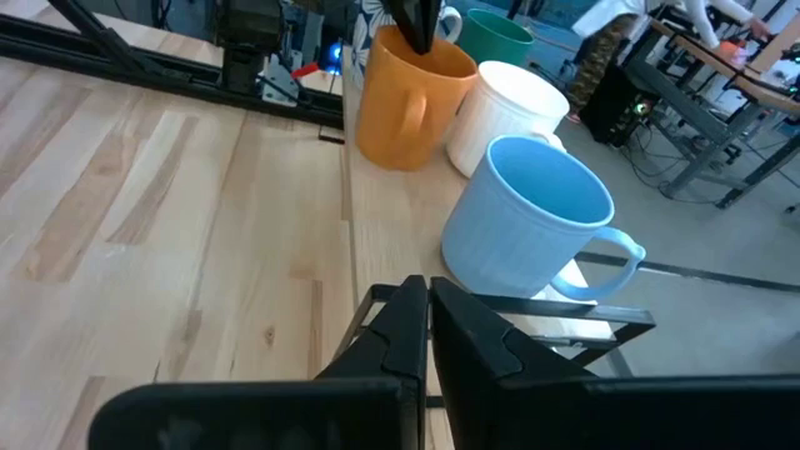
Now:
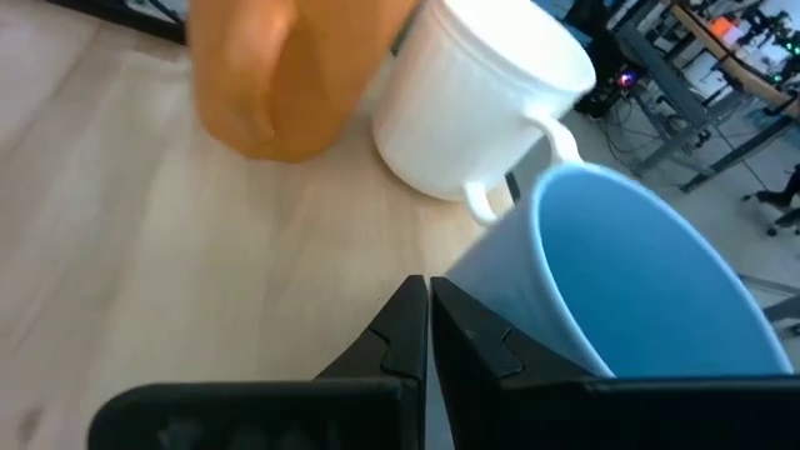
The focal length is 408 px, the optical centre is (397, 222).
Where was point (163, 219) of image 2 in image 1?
[360, 197]
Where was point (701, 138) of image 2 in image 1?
[731, 154]
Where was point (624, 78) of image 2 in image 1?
[639, 106]
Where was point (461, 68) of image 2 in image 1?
[497, 111]
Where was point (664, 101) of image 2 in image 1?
[686, 124]
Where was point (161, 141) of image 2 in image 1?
[297, 181]
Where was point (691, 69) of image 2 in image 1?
[710, 90]
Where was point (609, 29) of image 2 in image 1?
[619, 64]
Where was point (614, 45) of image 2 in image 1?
[624, 78]
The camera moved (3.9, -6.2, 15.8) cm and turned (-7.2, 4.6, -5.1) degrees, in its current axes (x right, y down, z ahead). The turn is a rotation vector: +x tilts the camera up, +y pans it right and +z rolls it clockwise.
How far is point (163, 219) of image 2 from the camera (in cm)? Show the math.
In image 1: (360, 197)
Lens distortion: small
With the camera's turn undone = (360, 197) rotated by (7.2, -4.6, 5.1) degrees = (331, 140)
Parallax in x = 331 − 163 = 168 px
Pixels from centre = 331 − 397 = -66 px
Depth = (focal length × move right − pixels from centre × move ahead) / parallax = (408 × 3.9 − (-66) × 15.8) / 168 = (1591.2 − (-1042.8)) / 168 = 2634 / 168 = 15.7 cm
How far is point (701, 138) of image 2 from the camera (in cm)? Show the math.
In image 1: (731, 154)
Lens distortion: small
With the camera's turn undone = (731, 154) rotated by (7.2, -4.6, 5.1) degrees = (693, 134)
Parallax in x = 693 − 701 = -8 px, too small to triangulate
Depth by eye ≈ 349.8 cm
